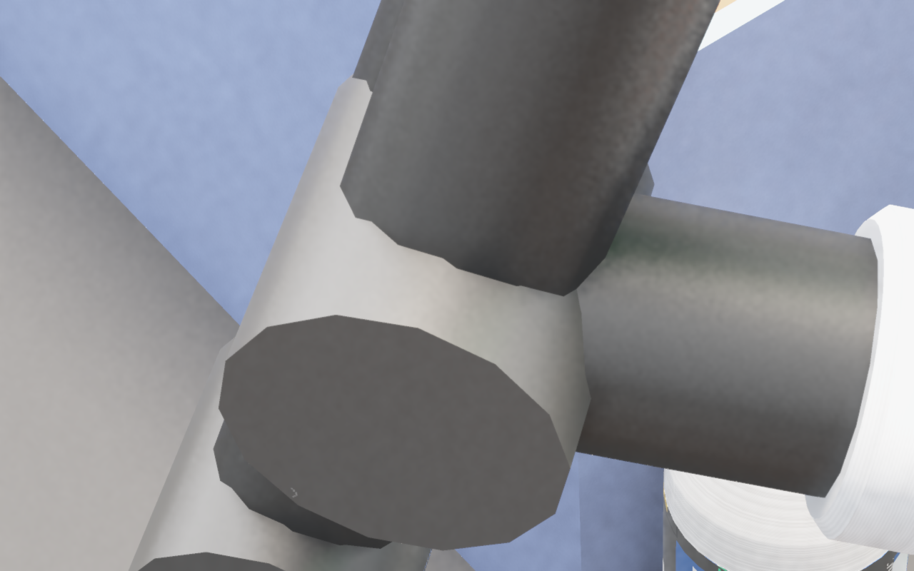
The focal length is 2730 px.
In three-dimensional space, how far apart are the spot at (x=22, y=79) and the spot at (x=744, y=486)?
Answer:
36.5 centimetres
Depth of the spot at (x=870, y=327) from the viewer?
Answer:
44.8 centimetres
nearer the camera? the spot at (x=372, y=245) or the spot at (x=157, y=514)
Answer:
the spot at (x=372, y=245)
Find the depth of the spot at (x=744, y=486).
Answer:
64.3 centimetres
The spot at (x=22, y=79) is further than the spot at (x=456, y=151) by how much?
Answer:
49.5 centimetres
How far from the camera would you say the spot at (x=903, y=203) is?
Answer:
70.8 centimetres
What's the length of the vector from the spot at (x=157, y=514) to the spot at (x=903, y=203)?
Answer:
23.4 centimetres
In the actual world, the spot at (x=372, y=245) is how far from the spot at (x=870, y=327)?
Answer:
8.4 centimetres
